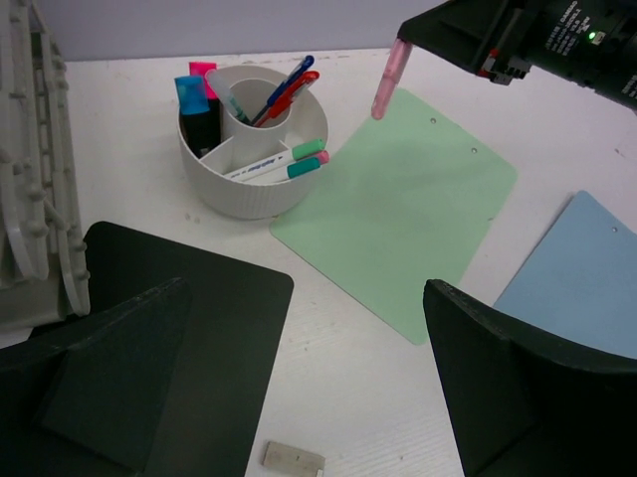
Input: How far must I translate sideways so my jaws align with the pink-capped marker at (401, 50)?
Output: 0.075 meters right
Input: Measure the sideways offset of the round white pen holder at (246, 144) from the jaws.
Output: 0.064 meters left
Input: how far do the fingers have to go forward to get to the round white pen holder
Output: about 0.219 meters
Input: What's the along-axis gap between the gripper tips and the pink-capped marker at (401, 50)?
Output: about 0.258 meters
